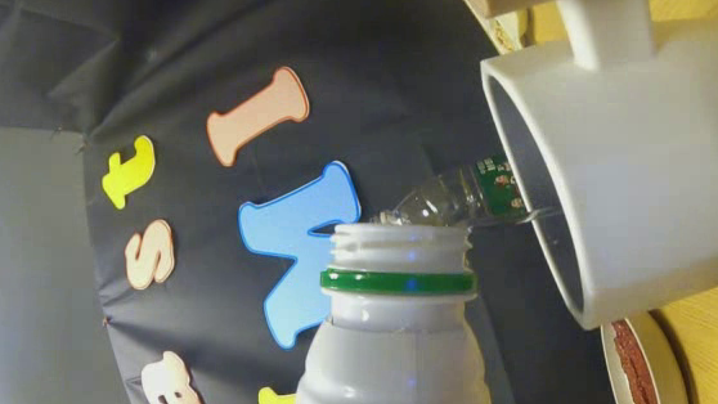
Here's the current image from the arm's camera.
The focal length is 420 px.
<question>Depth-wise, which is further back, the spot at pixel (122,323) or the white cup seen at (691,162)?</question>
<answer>spot at pixel (122,323)</answer>
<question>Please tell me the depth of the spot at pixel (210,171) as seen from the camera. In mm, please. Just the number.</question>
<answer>1018</answer>
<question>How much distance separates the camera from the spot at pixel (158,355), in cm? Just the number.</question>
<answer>100.3</answer>
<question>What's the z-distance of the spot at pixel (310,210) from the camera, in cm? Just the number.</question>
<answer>87.5</answer>
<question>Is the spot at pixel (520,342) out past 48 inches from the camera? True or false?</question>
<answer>False</answer>
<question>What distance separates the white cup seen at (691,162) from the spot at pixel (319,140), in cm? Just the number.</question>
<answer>86.8</answer>
